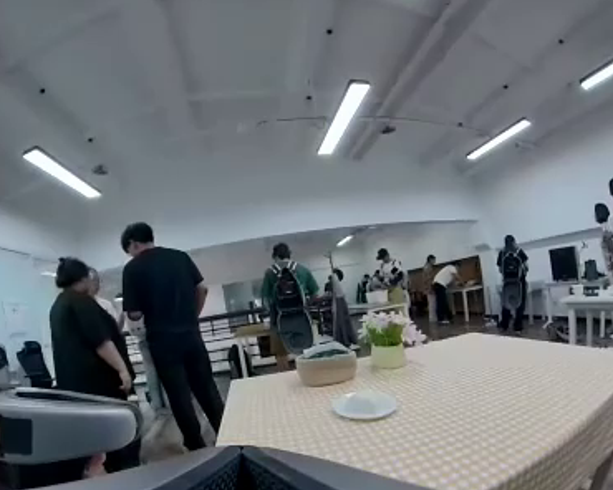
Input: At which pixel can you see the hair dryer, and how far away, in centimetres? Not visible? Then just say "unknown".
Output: unknown
